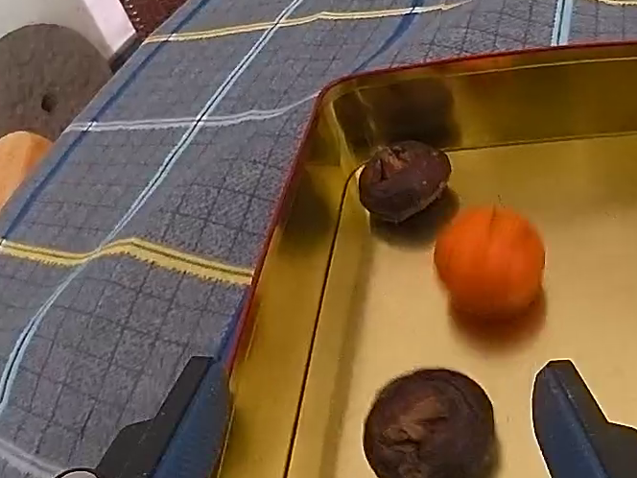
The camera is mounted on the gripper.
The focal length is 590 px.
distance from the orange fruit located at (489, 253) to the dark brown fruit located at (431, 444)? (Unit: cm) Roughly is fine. 6 cm
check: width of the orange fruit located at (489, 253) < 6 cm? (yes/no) yes
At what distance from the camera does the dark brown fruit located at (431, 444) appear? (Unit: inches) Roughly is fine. 6 in
